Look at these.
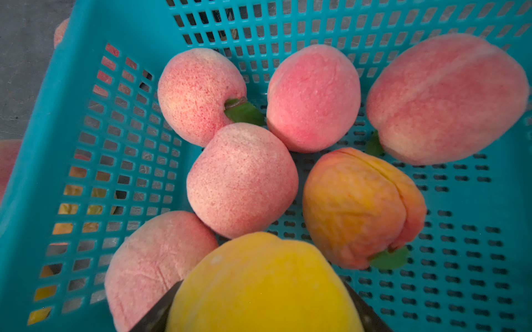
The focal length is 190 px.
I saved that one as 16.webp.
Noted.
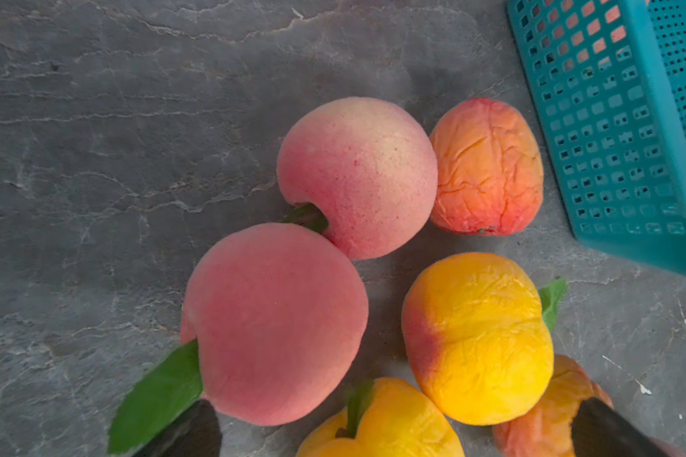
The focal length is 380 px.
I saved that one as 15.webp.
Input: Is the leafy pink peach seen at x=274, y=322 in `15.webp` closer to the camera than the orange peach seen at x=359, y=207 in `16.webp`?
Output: nope
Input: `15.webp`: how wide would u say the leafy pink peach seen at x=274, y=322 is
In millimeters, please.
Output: around 65 mm
